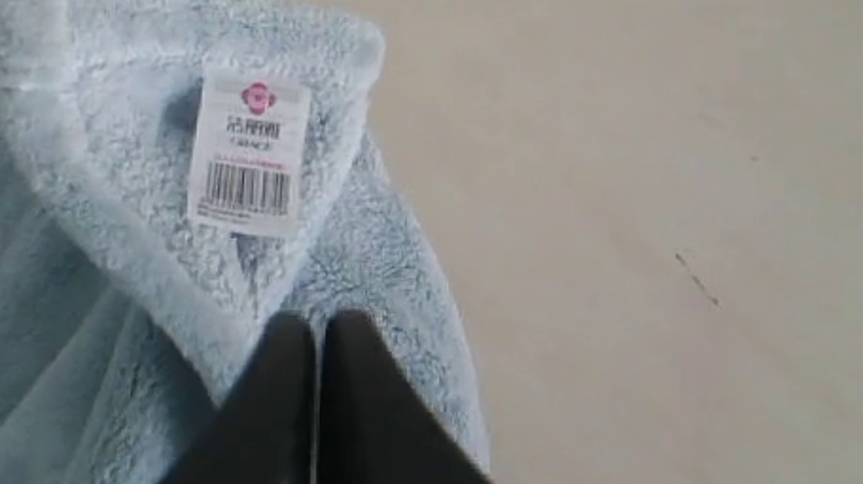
Along the tool axis, the white barcode label sits beyond the tool tip by 13.2 centimetres.
The arm's lateral step to align the jaws with the white barcode label is 2.0 centimetres left.
